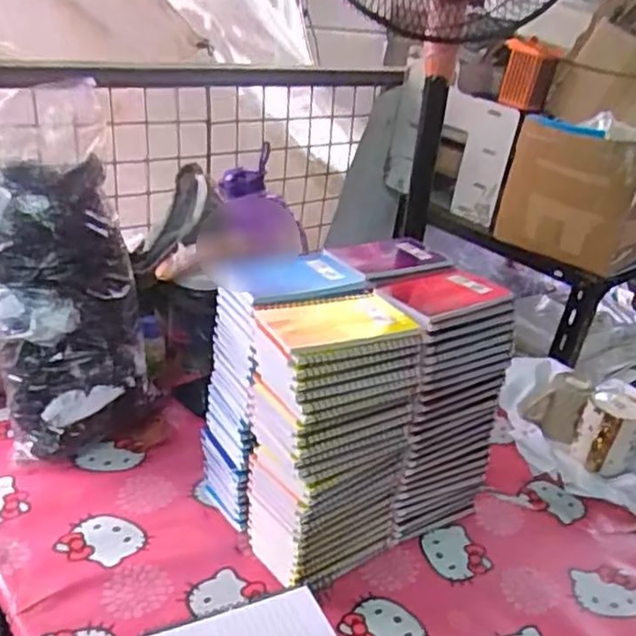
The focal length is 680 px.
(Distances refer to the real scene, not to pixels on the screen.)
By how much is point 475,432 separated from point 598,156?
531 millimetres

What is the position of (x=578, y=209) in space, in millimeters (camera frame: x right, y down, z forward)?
(414, -172, 1072)

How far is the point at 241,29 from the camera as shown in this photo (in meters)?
1.443

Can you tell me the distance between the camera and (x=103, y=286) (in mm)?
798

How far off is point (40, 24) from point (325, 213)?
0.580m

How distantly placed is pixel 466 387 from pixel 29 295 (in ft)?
1.606

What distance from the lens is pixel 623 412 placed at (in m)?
0.860

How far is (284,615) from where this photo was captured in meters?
0.503

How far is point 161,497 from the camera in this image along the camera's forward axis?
0.786 meters

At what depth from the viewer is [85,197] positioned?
0.783m

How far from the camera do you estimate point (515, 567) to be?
28.89 inches

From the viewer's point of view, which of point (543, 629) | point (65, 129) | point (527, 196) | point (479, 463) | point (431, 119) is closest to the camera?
point (543, 629)

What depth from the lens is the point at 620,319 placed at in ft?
4.879

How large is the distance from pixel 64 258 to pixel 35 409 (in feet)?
0.579

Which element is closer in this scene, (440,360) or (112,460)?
(440,360)

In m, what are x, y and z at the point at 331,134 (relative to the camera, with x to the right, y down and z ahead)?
(0.028, -0.352, 1.333)

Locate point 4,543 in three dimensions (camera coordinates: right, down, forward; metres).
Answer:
(-0.321, 0.233, 0.697)

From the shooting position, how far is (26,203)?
75.5cm

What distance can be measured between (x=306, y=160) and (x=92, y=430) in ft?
2.352

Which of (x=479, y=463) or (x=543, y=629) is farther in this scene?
(x=479, y=463)

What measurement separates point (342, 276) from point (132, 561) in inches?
14.39

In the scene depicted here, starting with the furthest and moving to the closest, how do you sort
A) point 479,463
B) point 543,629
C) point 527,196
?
point 527,196, point 479,463, point 543,629
